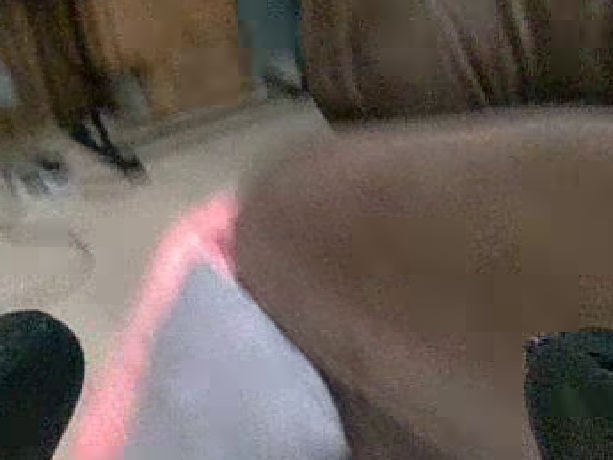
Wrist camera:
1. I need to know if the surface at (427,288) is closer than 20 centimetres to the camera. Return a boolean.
False
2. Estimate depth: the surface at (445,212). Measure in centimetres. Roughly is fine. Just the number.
56
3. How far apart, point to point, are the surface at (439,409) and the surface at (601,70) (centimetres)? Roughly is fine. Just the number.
52
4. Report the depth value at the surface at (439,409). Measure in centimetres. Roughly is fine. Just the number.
44
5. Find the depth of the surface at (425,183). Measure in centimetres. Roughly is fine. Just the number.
61
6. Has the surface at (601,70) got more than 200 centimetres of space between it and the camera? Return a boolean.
False
